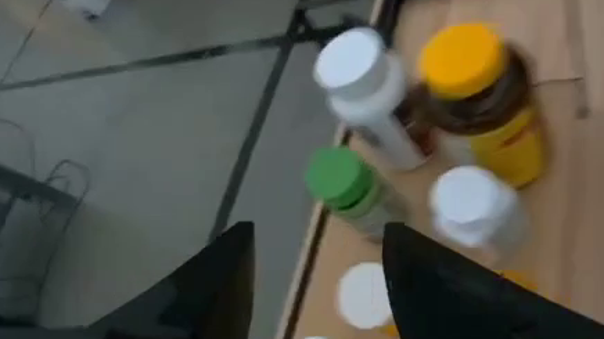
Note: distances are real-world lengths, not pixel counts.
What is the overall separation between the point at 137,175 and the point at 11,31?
3.032m

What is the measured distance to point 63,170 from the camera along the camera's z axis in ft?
8.783

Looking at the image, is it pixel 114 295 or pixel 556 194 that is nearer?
pixel 556 194

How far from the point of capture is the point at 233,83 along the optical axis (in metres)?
2.177

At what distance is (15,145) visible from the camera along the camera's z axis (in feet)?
10.488

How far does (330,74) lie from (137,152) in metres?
2.200

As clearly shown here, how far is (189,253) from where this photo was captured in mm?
1811

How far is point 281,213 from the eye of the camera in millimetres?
1662

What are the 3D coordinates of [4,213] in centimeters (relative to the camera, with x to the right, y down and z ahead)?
(-163.9, 24.4, 239.4)

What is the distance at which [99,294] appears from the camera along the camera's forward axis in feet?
6.547

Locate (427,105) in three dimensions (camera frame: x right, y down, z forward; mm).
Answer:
(83, -42, 300)

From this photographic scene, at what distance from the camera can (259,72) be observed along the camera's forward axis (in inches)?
83.10

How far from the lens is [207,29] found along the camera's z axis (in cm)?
253.4

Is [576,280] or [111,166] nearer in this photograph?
[576,280]

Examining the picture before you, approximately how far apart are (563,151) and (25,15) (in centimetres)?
494.3

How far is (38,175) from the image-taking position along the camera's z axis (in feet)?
9.266

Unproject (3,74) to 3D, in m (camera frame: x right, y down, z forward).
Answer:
(-2.639, -0.846, 3.831)

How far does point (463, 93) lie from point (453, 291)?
0.216 m

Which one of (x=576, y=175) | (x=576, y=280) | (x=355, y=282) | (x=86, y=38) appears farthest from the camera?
(x=86, y=38)

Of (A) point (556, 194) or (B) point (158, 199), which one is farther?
(B) point (158, 199)

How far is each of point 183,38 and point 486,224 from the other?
2627 millimetres

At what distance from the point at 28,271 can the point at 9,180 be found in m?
0.518

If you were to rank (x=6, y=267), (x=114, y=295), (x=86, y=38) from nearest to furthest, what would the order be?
(x=114, y=295)
(x=6, y=267)
(x=86, y=38)
